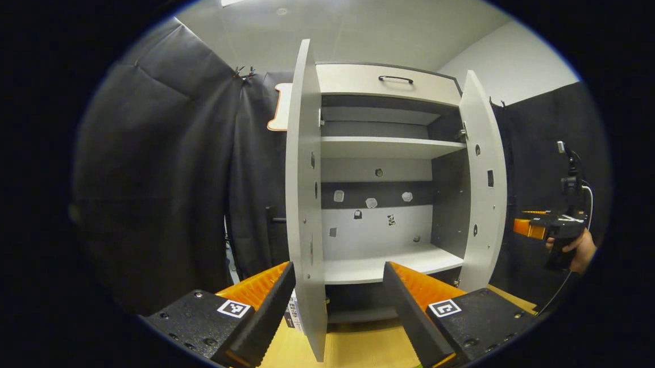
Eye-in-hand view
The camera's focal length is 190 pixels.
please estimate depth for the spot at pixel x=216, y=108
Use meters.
0.609 m.
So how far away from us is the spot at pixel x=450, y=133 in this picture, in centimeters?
52.8 cm.
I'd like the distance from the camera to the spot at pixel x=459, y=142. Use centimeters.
46.5 cm.
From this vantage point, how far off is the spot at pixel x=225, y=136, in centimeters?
69.2 cm.
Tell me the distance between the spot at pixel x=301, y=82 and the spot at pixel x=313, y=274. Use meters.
0.324 m.
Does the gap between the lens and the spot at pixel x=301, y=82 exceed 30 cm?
Nope.
